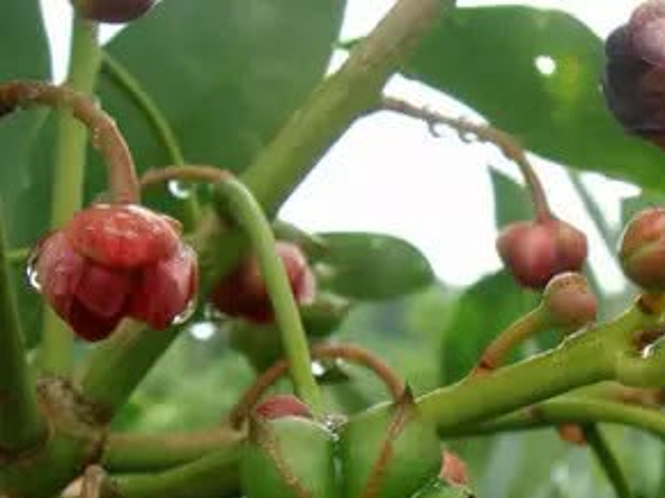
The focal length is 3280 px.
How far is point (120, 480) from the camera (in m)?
0.321
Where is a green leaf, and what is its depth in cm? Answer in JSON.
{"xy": [558, 99], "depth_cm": 37.1}
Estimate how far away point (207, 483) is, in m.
0.309
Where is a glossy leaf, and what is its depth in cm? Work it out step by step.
Position in the image: (372, 267)
Edges: (315, 260), (432, 274)
Apparent size = √((432 − 315)² + (274 − 260)²) = 118 px
Physical size ≈ 1.4 cm
Distance from the camera = focal length × physical size / apparent size = 3280 × 1.4 / 118 = 38.9 cm
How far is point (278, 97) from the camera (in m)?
0.365
